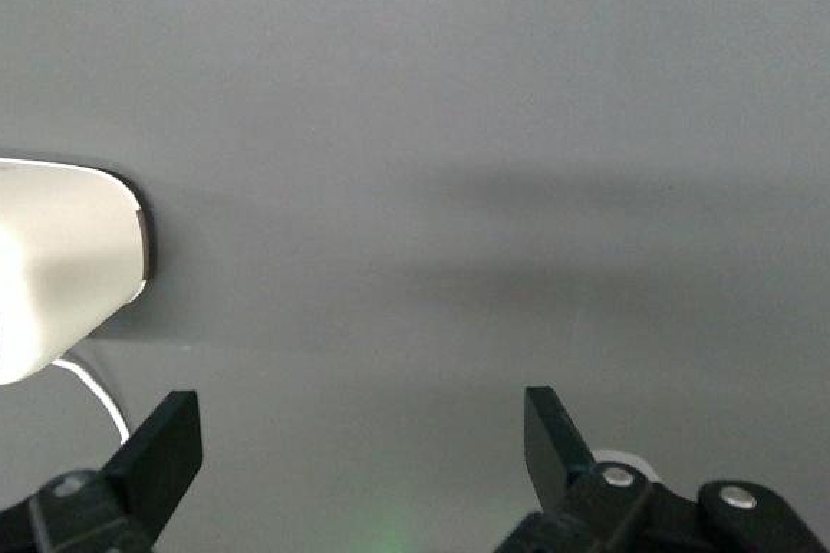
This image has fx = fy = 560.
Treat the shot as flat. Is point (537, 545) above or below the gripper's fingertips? below
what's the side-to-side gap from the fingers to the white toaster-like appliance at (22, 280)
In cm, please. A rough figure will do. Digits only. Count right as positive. -24
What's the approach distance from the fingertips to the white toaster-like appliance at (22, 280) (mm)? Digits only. 205
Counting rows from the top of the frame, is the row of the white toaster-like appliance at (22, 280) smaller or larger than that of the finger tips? smaller
